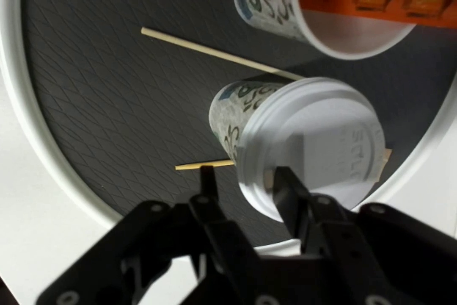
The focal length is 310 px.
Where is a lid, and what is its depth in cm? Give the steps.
Location: (313, 132)
Edges: (237, 159), (382, 134)
Span in pixels = sqrt((382 - 237)^2 + (159 - 134)^2) = 147 px
Real span ≈ 8.2 cm
Depth = focal length * real span / span in pixels = 310 * 8.2 / 147 = 17.3 cm
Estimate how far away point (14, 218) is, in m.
0.30
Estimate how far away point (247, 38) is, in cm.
26.5
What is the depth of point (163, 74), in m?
0.26
